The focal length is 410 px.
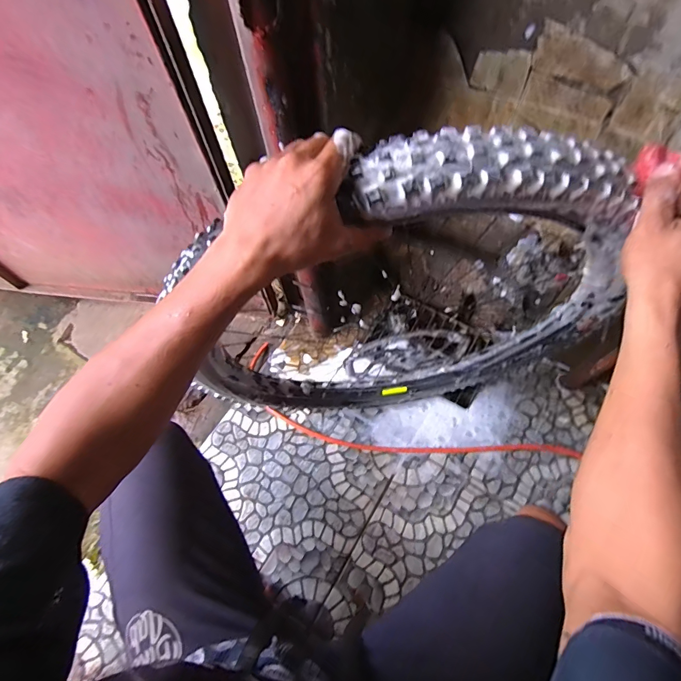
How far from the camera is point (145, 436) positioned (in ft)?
1.111

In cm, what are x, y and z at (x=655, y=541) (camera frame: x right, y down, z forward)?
(22.9, 14.6, 29.5)

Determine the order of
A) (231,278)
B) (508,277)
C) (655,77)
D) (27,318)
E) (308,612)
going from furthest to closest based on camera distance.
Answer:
(27,318)
(508,277)
(308,612)
(655,77)
(231,278)

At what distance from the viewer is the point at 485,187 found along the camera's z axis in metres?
0.335

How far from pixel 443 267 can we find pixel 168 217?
60.2 centimetres

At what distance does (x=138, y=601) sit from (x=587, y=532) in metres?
0.504

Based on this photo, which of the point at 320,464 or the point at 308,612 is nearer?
the point at 308,612

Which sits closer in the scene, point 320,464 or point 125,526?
point 125,526

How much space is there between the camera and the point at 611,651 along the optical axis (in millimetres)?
250

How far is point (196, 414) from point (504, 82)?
0.897 meters

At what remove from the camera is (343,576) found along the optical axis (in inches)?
31.28

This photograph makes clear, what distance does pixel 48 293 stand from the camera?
3.573ft

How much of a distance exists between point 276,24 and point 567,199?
1.141 ft

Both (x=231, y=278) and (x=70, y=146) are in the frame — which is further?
(x=70, y=146)

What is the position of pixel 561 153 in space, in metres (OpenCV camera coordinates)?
(0.186, -0.157, 0.342)

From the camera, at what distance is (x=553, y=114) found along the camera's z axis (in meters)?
0.626

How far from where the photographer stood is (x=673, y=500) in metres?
0.302

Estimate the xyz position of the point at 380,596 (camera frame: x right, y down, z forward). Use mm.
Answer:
(77, 489, 776)

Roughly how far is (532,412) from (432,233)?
1.541 feet

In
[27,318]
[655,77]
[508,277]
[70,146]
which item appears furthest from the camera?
[27,318]

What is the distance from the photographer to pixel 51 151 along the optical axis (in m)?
0.650

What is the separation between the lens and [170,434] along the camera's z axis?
59.1 cm

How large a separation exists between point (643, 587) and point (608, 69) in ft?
2.012
